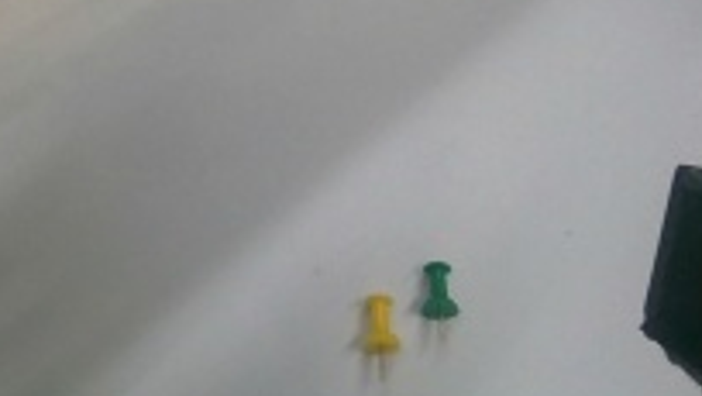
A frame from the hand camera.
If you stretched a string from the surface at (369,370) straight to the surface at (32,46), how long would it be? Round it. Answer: ~13 cm.
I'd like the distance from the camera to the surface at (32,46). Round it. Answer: ~21 cm.
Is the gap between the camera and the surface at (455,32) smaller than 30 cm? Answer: Yes.
